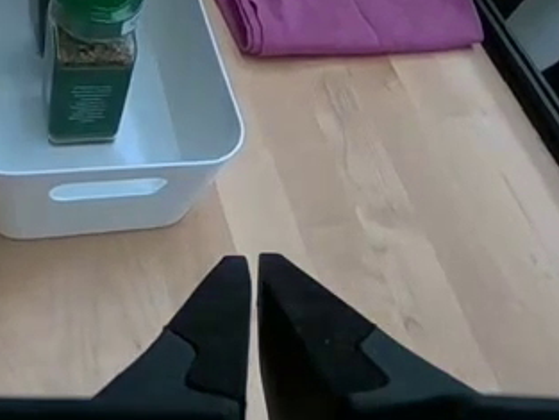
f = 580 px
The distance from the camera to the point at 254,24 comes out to 0.434 m.
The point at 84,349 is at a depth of 0.292 m.
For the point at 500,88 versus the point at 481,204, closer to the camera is the point at 481,204.
